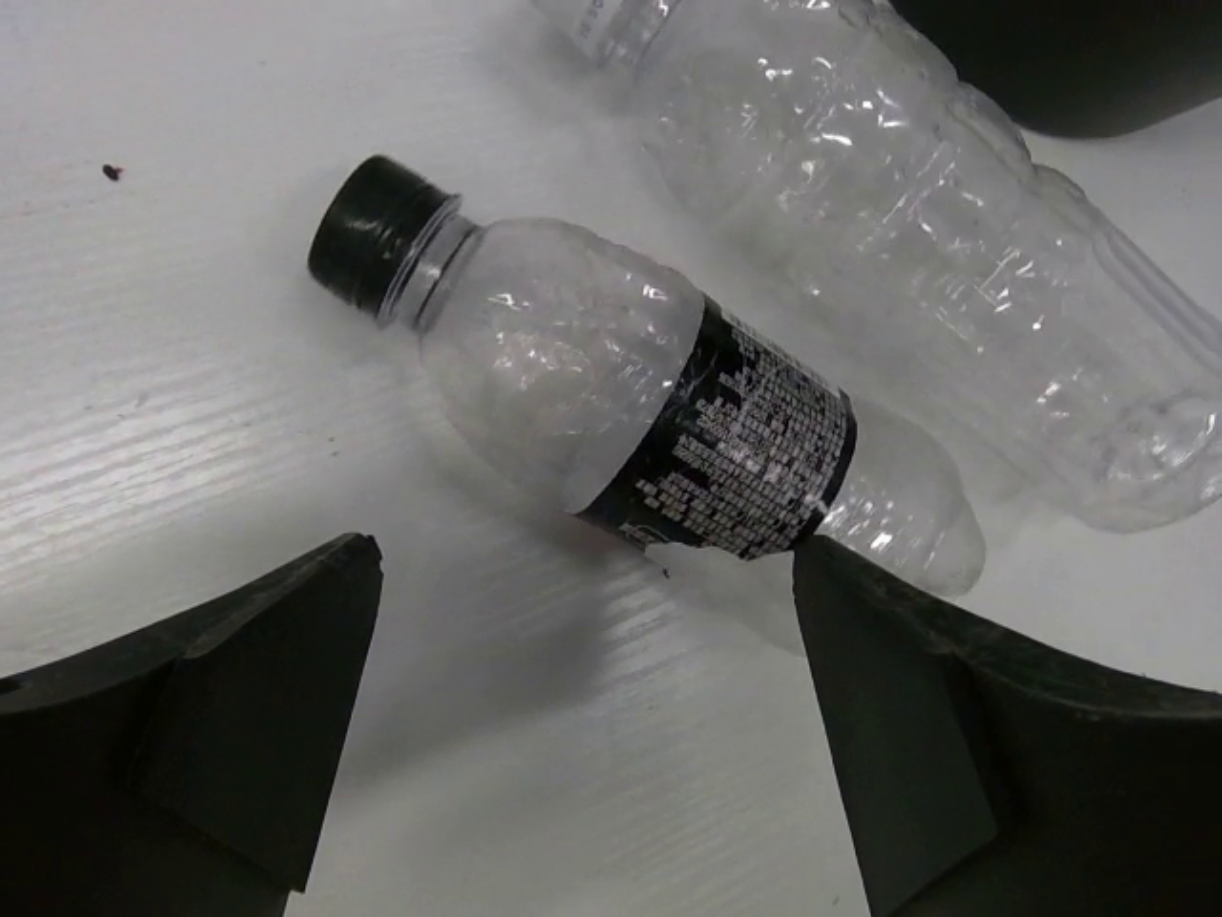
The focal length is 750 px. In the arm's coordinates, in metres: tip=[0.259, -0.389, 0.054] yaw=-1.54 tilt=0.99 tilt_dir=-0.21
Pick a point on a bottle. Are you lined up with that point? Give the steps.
Bottle: pixel (583, 367)
Spot straight below the gripper: (538, 543)
Gap right in the image ~ -0.003 m
Gap up in the image ~ 0.036 m
Image right, in the arm's axes = (cos(yaw), sin(yaw)) = (cos(-1.54), sin(-1.54)) = (0.031, -1.000)
Image up, in the arm's axes = (-sin(yaw), cos(yaw)) = (1.000, 0.031)
Move = gap right * image right + gap up * image up = -0.003 * (0.031, -1.000) + 0.036 * (1.000, 0.031) = (0.036, 0.004) m
Goal = tip + move = (0.259, -0.389) + (0.036, 0.004) = (0.295, -0.385) m
Length of the move = sqrt(0.036**2 + 0.004**2) = 0.036 m
Lined up (within 0.02 m)? 0.036 >= 0.02, so no
